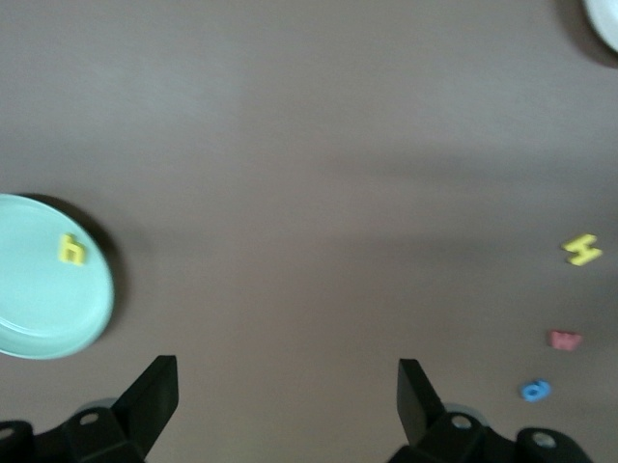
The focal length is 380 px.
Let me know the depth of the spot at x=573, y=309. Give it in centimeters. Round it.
47 centimeters.
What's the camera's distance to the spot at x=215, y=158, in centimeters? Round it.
41 centimeters.
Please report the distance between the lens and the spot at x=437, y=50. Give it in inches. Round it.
15 inches.
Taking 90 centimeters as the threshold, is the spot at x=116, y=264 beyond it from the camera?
Nope.
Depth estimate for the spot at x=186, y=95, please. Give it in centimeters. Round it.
39 centimeters.
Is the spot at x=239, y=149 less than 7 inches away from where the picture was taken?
Nope.
